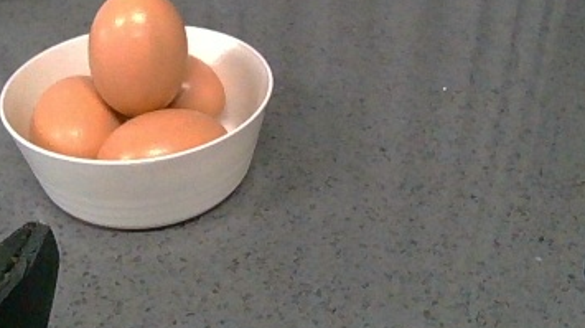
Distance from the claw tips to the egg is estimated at 0.183 m.
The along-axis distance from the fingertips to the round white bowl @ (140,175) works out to 0.123 m.
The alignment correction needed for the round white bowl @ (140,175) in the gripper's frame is 0.051 m to the left and 0.081 m down.
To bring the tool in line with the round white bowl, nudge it left.
